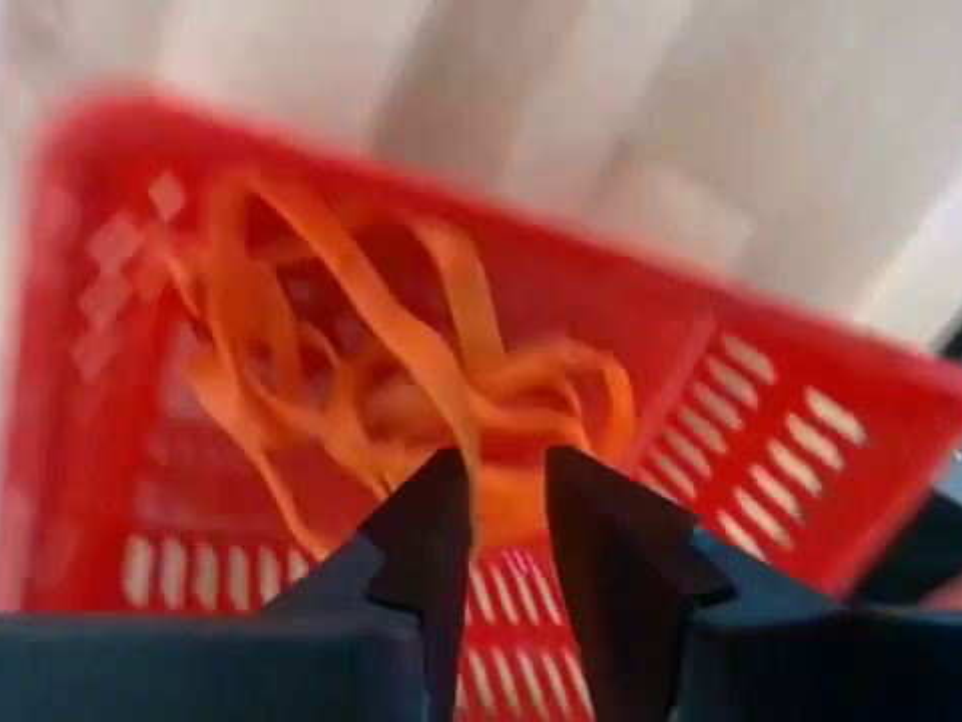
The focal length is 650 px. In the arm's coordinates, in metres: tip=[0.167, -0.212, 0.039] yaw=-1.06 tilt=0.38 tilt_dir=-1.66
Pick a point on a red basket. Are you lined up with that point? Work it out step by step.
Red basket: pixel (804, 422)
Spot straight below the gripper: (423, 349)
Gap right in the picture ≈ 0.076 m
Gap up in the picture ≈ -0.013 m
Picture right, in the arm's axes = (cos(yaw), sin(yaw)) = (cos(-1.06), sin(-1.06)) = (0.489, -0.872)
Picture up, in the arm's axes = (-sin(yaw), cos(yaw)) = (0.872, 0.489)
Move = gap right × picture right + gap up × picture up = 0.076 × (0.489, -0.872) + (-0.013) × (0.872, 0.489) = (0.026, -0.073) m
Goal = tip + move = (0.167, -0.212) + (0.026, -0.073) = (0.193, -0.285) m
Length of the move = √(0.026² + (-0.073)²) = 0.077 m
Lined up (within 0.02 m)? 0.077 ≥ 0.02, so no
